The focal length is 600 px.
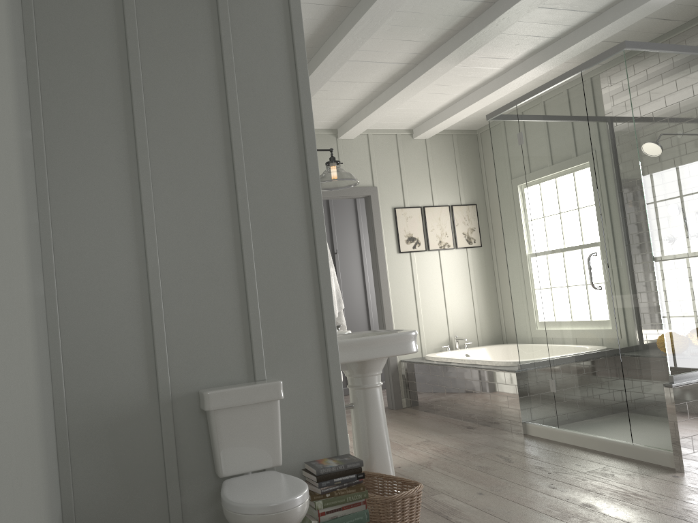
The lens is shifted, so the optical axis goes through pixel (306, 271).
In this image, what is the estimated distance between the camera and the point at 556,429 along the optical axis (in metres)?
4.06

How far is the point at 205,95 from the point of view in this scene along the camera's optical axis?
8.50 ft

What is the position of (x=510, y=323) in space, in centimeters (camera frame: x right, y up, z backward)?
(211, -55, -625)

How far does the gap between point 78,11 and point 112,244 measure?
3.14ft

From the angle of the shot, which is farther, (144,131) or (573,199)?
(573,199)

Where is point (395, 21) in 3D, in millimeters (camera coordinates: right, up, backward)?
(554, 1553, -3747)

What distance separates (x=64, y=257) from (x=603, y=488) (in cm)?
280

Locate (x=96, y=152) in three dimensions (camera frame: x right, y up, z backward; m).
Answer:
(-0.84, 0.47, -2.41)

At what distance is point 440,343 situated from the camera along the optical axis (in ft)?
20.0

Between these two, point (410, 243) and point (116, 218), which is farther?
point (410, 243)

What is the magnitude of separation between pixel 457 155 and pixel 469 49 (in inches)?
93.6

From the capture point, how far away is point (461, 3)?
3.60 meters

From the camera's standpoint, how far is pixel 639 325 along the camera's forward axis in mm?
3407

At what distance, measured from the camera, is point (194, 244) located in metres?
2.51

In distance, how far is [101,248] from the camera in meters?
2.38

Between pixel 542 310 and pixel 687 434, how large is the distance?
3.84 feet

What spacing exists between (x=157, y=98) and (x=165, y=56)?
0.62ft

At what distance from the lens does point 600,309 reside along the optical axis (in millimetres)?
3657

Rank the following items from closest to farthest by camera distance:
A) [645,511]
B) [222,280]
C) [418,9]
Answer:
[222,280]
[645,511]
[418,9]

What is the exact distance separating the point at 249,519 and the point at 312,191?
4.58 ft

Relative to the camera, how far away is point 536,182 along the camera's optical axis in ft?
13.4

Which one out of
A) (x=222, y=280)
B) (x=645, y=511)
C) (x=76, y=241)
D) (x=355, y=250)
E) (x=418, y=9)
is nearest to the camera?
(x=76, y=241)
